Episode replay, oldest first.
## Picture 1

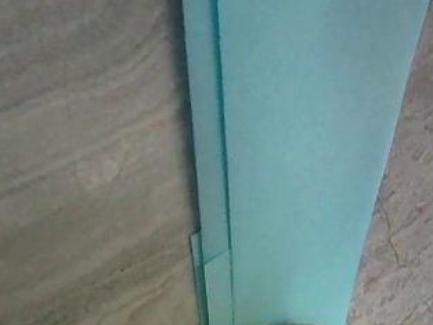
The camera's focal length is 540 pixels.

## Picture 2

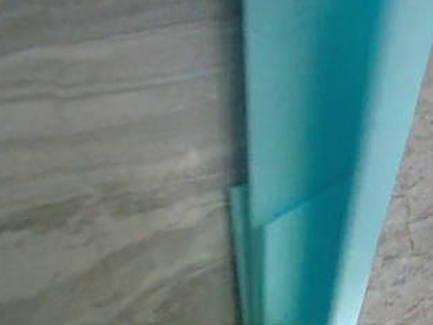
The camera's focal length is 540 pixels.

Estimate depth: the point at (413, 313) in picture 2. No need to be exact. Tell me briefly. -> 14 cm from the camera.
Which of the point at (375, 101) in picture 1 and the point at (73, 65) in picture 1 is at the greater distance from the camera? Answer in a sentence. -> I think the point at (375, 101) in picture 1.
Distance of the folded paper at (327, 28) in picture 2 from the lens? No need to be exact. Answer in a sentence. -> That's 9 cm.
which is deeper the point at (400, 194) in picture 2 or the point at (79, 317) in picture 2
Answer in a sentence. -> The point at (400, 194) in picture 2 is more distant.
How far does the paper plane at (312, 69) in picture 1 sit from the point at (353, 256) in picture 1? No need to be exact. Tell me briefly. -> approx 4 cm
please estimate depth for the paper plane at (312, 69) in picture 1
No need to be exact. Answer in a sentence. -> The camera is 8 cm from the paper plane at (312, 69) in picture 1.
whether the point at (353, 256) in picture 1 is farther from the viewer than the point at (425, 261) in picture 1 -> No.
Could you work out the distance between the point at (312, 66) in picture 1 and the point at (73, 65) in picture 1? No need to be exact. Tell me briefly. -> Estimated: 4 cm.
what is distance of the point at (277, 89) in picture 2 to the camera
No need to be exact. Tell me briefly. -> Estimated at 9 cm.
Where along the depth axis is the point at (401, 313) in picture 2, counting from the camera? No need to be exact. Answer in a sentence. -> I'd say 14 cm.
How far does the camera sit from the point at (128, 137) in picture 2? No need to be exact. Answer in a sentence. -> I'd say 8 cm.
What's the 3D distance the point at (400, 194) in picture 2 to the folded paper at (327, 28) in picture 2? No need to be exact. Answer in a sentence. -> It comes to 5 cm.
